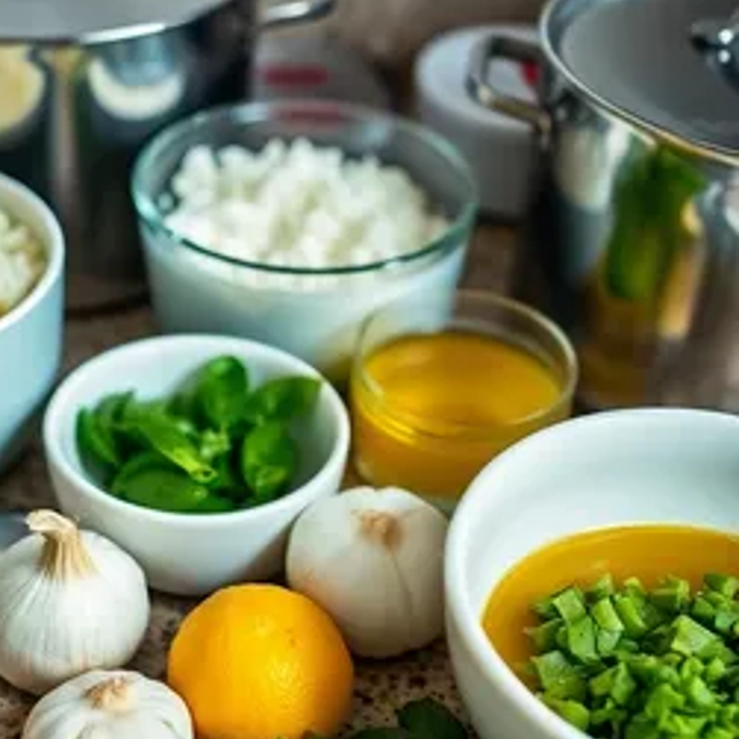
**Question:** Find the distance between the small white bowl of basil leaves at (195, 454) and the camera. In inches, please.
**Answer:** The small white bowl of basil leaves at (195, 454) is at a depth of 44.1 in.

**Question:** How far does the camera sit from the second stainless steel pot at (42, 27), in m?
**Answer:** The estimated depth of the second stainless steel pot at (42, 27) from the camera is 1.196 m.

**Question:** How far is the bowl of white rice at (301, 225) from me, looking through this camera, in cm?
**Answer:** The bowl of white rice at (301, 225) sits 120.8 cm from the camera.

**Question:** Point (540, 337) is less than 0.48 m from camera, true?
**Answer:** nope

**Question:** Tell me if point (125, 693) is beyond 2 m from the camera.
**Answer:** nope

